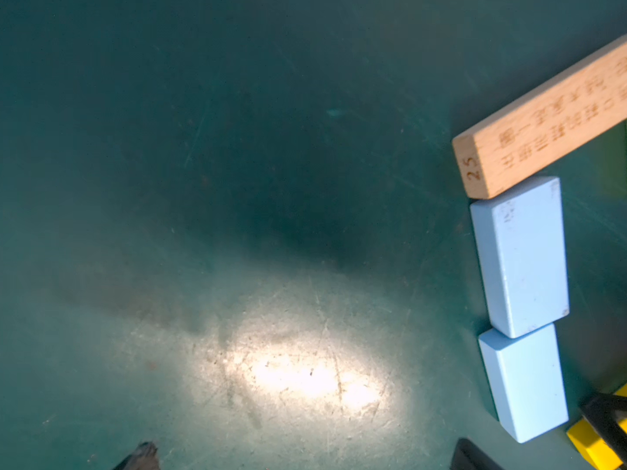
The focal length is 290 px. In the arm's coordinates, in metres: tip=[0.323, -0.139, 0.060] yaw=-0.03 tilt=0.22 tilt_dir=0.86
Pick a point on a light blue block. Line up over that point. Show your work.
Light blue block: pixel (518, 222)
Going straight down, the gripper lands at: (294, 354)
Offset right in the picture ~ 0.088 m
Offset up in the picture ~ 0.059 m
Picture right, in the arm's axes = (cos(yaw), sin(yaw)) = (cos(-0.03), sin(-0.03)) = (1.000, -0.030)
Picture up, in the arm's axes = (-sin(yaw), cos(yaw)) = (0.030, 1.000)
Move = offset right * picture right + offset up * picture up = 0.088 * (1.000, -0.030) + 0.059 * (0.030, 1.000) = (0.090, 0.056) m
Goal = tip + move = (0.323, -0.139) + (0.090, 0.056) = (0.413, -0.083) m
Length of the move = sqrt(0.090**2 + 0.056**2) = 0.106 m
Lined up before the move (within 0.02 m)? 0.106 >= 0.02, so no
